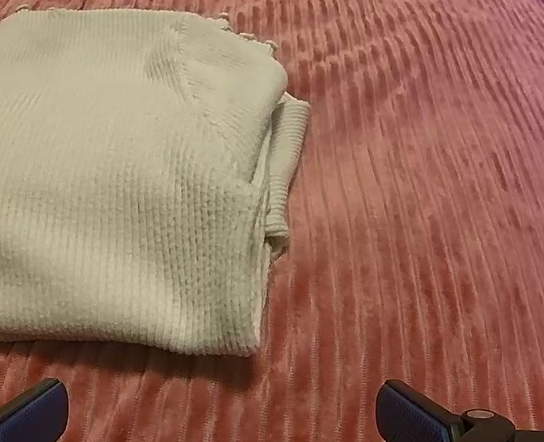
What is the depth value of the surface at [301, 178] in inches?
12.4
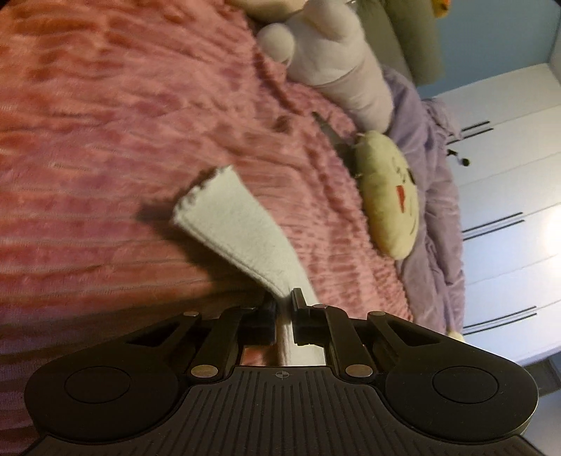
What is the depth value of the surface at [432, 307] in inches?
25.2
